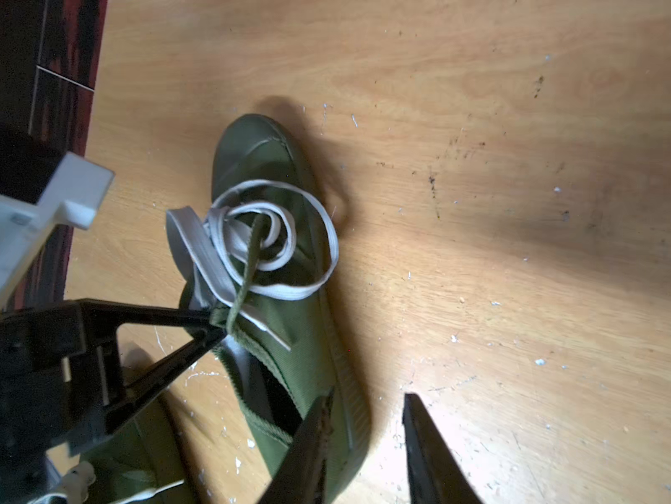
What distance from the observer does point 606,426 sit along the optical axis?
0.13 m

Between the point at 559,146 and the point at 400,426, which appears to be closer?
the point at 559,146

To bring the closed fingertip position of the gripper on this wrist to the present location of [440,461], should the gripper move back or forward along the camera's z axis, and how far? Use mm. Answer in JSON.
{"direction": "back", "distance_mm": 29}

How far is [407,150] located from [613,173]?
11.2 centimetres

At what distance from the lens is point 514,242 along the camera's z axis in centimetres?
15.5

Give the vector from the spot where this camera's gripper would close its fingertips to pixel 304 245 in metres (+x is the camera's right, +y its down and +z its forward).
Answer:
(-0.027, -0.054, 0.086)

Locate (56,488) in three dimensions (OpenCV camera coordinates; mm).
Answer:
(-227, 180, 251)

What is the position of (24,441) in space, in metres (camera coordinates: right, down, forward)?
(-0.119, 0.068, 0.119)

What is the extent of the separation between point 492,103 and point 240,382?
0.23 meters

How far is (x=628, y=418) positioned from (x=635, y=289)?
0.06 metres

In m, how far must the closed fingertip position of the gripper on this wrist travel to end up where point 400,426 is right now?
0.12

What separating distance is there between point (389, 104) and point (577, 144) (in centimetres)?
11.5

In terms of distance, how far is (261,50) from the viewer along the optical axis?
0.866 feet

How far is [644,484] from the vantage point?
0.12 m

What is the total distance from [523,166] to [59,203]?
0.813 feet

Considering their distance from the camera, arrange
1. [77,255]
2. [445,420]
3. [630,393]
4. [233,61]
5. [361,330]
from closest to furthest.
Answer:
[630,393]
[445,420]
[361,330]
[233,61]
[77,255]

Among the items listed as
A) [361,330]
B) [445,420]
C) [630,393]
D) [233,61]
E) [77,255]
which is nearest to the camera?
[630,393]

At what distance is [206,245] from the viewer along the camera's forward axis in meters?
0.16

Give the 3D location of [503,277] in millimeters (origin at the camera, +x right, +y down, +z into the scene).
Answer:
(99, 14, 157)

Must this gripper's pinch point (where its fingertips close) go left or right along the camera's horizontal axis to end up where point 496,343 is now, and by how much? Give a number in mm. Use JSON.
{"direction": "right", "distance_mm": 86}

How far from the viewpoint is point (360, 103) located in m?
0.21

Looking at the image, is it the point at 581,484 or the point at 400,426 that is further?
the point at 400,426

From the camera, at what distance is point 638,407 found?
126mm

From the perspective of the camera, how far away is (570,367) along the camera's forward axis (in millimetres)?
140

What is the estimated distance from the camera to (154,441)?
29.0 cm

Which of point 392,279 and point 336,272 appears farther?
point 336,272

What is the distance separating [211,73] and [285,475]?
1.115ft
